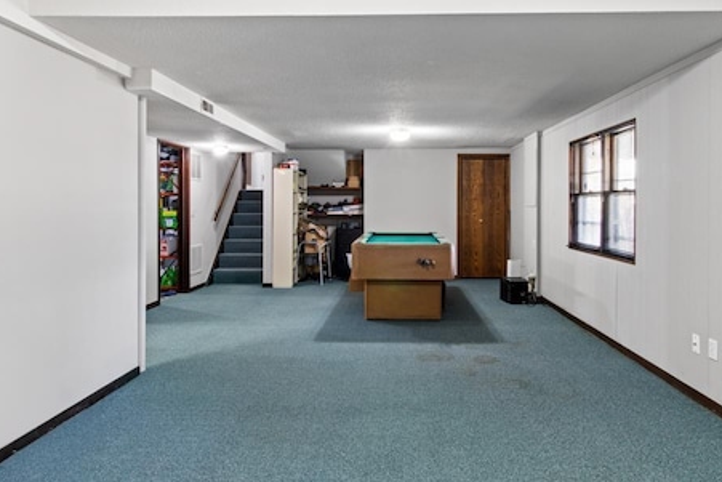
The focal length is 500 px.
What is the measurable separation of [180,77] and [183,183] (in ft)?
11.6

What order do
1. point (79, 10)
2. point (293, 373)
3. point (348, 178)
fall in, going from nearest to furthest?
point (79, 10) → point (293, 373) → point (348, 178)

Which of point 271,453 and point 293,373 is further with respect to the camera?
point 293,373

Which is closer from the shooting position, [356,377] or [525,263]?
[356,377]

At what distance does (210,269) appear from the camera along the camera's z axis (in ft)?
27.0

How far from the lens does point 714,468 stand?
232 centimetres

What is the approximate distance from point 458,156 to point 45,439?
278 inches

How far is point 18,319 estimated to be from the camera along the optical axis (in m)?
2.69

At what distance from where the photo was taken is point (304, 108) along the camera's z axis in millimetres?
4999

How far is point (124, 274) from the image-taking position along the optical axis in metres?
3.68

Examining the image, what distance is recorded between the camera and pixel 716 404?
292 cm

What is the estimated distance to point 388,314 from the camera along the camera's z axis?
18.2 ft

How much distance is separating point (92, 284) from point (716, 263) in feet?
12.7

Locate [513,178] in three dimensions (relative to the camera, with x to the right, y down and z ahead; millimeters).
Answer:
(2537, -1043, 8212)

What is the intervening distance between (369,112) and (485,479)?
382 cm

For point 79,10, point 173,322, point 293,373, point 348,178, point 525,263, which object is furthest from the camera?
point 348,178

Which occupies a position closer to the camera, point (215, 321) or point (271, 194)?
point (215, 321)

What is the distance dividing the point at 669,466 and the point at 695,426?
1.93 feet

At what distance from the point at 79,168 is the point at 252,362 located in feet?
6.22

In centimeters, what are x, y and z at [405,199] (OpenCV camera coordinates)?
(79, -73, 864)

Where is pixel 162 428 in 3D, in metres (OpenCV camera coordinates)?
(-1.10, 1.04, 2.93)

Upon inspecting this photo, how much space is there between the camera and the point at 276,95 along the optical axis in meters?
4.43

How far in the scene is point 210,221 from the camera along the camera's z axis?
8.25 metres
